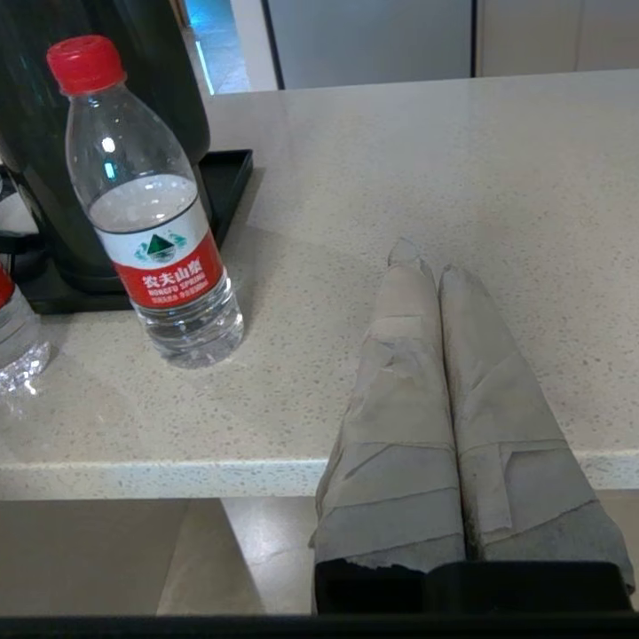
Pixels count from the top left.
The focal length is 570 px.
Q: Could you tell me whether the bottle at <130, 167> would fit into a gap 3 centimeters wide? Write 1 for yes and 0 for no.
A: 0
